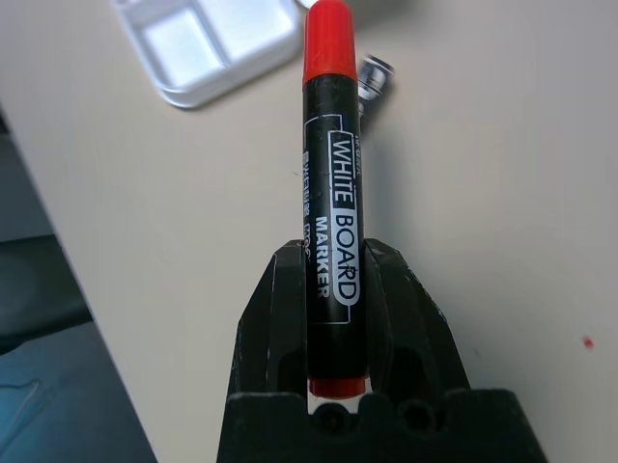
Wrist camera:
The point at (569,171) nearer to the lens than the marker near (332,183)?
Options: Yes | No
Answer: No
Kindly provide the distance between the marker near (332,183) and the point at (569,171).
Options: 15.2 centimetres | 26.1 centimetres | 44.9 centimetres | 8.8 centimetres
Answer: 15.2 centimetres
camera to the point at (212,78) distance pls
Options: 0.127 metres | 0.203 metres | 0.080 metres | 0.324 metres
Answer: 0.203 metres
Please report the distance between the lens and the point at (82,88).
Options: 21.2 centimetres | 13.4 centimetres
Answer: 21.2 centimetres
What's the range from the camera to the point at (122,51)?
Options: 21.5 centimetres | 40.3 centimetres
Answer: 21.5 centimetres
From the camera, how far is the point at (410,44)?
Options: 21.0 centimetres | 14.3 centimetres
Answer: 21.0 centimetres
